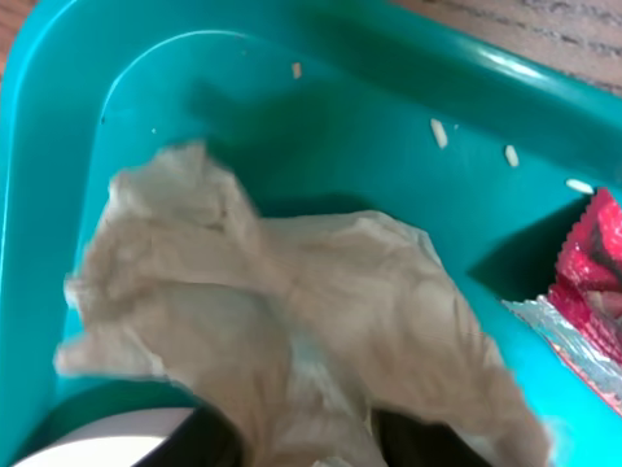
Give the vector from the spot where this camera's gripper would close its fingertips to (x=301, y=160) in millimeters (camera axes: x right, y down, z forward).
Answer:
(-3, -52, 12)

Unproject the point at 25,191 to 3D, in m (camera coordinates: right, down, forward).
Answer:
(-0.072, -0.011, 0.107)

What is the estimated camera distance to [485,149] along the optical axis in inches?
3.94

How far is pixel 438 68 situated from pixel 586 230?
0.050m

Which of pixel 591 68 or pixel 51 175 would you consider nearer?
pixel 591 68

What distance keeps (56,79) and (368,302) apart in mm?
88

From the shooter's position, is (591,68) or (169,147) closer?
(591,68)

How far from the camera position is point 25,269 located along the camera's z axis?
0.118 m

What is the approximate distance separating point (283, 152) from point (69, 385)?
4.58 inches

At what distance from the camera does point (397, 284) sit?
3.64 inches

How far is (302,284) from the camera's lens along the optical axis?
0.300 ft

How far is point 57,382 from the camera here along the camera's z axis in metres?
0.150

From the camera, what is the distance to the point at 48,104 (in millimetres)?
100

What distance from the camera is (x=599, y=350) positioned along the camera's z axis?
0.291 feet

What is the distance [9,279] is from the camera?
0.379 feet

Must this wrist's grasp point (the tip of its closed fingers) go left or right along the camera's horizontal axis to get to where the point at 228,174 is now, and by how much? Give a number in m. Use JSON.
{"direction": "left", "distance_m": 0.022}

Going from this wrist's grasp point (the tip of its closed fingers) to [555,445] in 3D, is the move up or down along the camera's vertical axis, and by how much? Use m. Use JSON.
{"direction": "down", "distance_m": 0.033}

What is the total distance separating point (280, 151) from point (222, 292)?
38mm

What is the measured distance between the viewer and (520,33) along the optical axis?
9.1 cm

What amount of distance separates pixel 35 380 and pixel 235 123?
0.374ft

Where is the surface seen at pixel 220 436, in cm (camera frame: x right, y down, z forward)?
(-1.3, 3.0, 6.3)

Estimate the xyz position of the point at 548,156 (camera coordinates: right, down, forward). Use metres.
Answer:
(0.056, -0.018, 0.097)

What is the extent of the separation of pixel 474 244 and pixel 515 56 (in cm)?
4.9

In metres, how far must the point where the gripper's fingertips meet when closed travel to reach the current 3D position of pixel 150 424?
0.066
